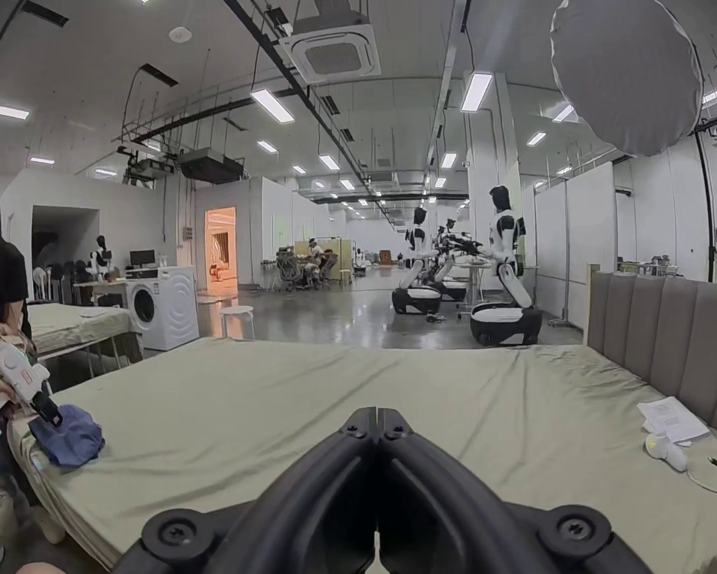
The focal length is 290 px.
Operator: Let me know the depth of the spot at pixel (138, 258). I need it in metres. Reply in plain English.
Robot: The spot at pixel (138, 258) has a depth from the camera of 6.206 metres.
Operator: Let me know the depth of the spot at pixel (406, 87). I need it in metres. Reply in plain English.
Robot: The spot at pixel (406, 87) has a depth from the camera of 6.211 metres.
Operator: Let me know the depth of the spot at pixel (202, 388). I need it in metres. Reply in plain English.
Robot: The spot at pixel (202, 388) has a depth from the camera of 0.836 metres.
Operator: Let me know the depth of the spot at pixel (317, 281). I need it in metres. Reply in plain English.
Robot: The spot at pixel (317, 281) has a depth from the camera of 7.650 metres.
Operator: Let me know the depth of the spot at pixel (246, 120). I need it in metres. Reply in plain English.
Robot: The spot at pixel (246, 120) has a depth from the camera of 7.402 metres.
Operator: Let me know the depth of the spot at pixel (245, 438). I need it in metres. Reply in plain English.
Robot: The spot at pixel (245, 438) has a depth from the camera of 0.580 metres.
